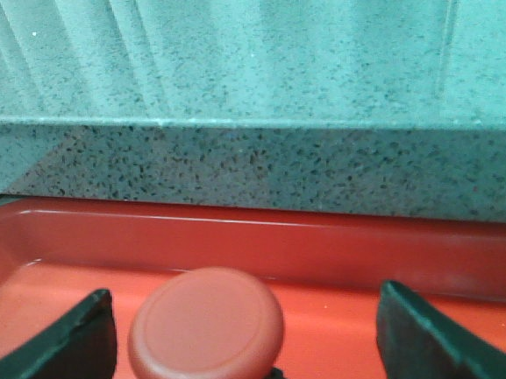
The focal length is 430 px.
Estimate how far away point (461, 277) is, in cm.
18.7
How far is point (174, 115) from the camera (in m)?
0.166
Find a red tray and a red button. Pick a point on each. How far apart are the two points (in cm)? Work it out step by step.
Red tray: pixel (38, 254), depth ≈ 24.3 cm
Red button: pixel (205, 339), depth ≈ 10.4 cm
Difference in the image plane ≈ 10.5 cm
Depth difference = 24.3 - 10.4 = 13.9 cm
Distance = √(difference in the image plane² + depth difference²) = √(10.5² + 13.9²) = 17.4 cm
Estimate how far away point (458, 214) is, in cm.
15.8
